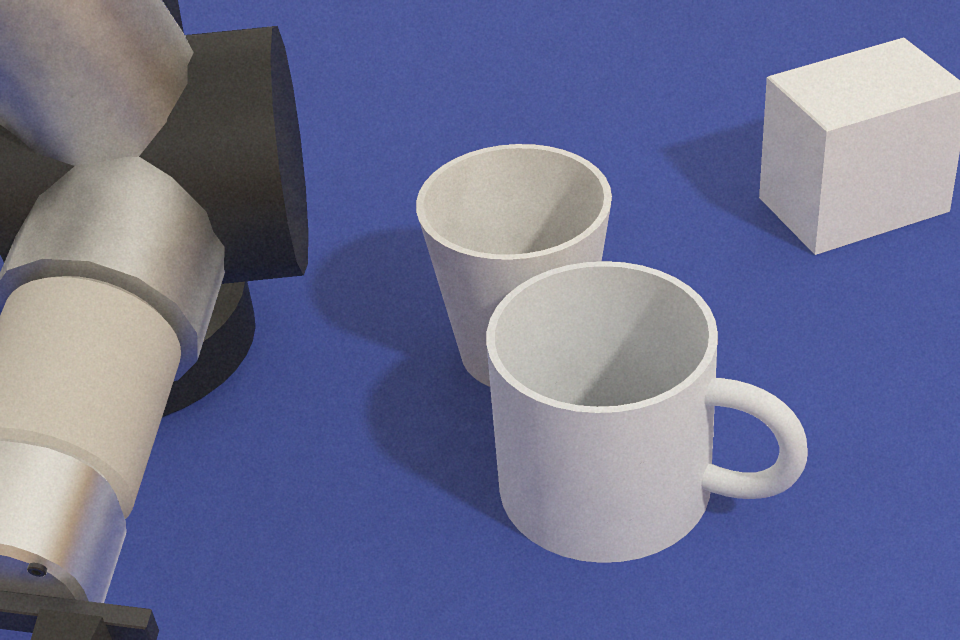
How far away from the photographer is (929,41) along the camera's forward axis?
82.6 centimetres

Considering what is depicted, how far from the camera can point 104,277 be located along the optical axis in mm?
441

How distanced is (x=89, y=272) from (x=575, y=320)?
212 millimetres

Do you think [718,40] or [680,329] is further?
[718,40]

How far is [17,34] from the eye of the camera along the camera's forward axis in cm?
42.7

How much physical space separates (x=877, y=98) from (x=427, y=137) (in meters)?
0.239

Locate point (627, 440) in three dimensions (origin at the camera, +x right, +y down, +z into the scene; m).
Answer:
(0.051, 0.042, 0.519)

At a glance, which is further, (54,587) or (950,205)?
(950,205)

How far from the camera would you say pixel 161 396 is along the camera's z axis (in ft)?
1.457

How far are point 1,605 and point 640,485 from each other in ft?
0.756

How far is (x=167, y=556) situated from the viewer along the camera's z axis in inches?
22.73

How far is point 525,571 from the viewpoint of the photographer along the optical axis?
0.559 m

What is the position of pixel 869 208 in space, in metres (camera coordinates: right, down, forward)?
(0.178, -0.051, 0.684)

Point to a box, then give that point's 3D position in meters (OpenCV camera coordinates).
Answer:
(860, 144), at (0.167, -0.077, 0.658)

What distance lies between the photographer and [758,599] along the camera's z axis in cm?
54.2

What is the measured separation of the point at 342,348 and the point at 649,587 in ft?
0.617

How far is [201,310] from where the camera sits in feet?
1.512
